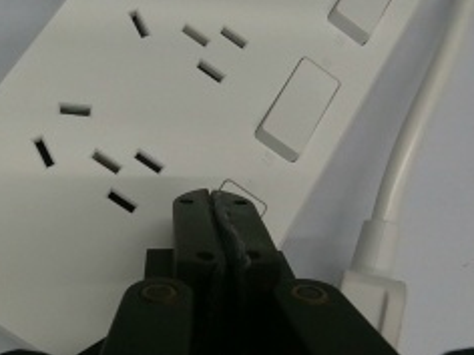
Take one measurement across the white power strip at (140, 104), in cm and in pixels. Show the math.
True span ≈ 8.2 cm
Edge pixels: (45, 30), (290, 221)
Apparent span = √((290 − 45)² + (221 − 30)²) = 311 px
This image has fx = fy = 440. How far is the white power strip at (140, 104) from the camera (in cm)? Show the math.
Depth = focal length × true span ÷ apparent span = 440 × 8.2 ÷ 311 = 11.6 cm
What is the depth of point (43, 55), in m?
0.112
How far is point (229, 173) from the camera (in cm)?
11.7
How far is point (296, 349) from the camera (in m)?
0.066
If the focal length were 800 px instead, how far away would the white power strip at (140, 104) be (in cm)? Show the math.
Depth = focal length × true span ÷ apparent span = 800 × 8.2 ÷ 311 = 21.1 cm
